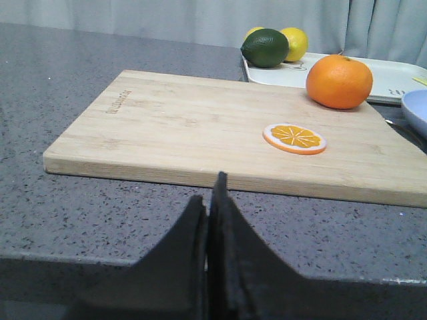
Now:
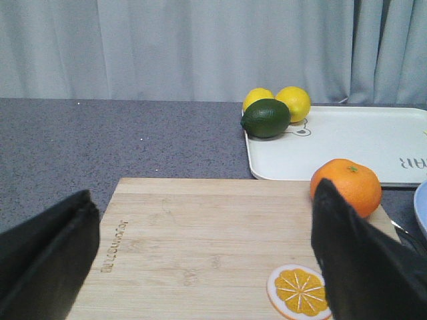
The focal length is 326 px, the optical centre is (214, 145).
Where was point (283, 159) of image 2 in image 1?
[280, 80]
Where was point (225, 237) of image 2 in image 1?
[225, 107]
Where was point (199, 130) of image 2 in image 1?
[199, 58]
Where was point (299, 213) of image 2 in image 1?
[294, 102]
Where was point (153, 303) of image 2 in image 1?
[156, 131]
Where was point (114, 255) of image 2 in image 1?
[118, 106]
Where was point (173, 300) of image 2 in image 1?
[175, 132]
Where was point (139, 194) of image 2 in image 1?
[142, 79]
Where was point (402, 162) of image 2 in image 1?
[391, 91]
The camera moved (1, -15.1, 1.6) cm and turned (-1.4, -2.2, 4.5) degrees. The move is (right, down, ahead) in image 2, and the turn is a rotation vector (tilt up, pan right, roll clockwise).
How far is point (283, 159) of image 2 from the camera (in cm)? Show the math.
Same point in image 1: (280, 80)
Lens distortion: small
Without the rotation = (280, 80) rotated by (1.4, 2.2, -4.5) degrees = (288, 66)
Parallax in y = 66 − 159 = -93 px
Pixels from centre = 66 − 145 = -79 px
Depth = (focal length × move down − pixels from centre × move ahead) ÷ parallax = (326 × (-15.1) − (-79) × 1.6) ÷ (-93) = (-4922.6 − (-126.4)) ÷ (-93) = -4796.2 ÷ (-93) = 51.6 cm
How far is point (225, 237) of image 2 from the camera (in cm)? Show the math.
Same point in image 1: (225, 107)
Lens distortion: small
Without the rotation = (225, 107) rotated by (1.4, 2.2, -4.5) degrees = (234, 98)
Parallax in y = 98 − 237 = -139 px
Pixels from centre = 98 − 145 = -47 px
Depth = (focal length × move down − pixels from centre × move ahead) ÷ parallax = (326 × (-15.1) − (-47) × 1.6) ÷ (-139) = (-4922.6 − (-75.2)) ÷ (-139) = -4847.4 ÷ (-139) = 34.9 cm
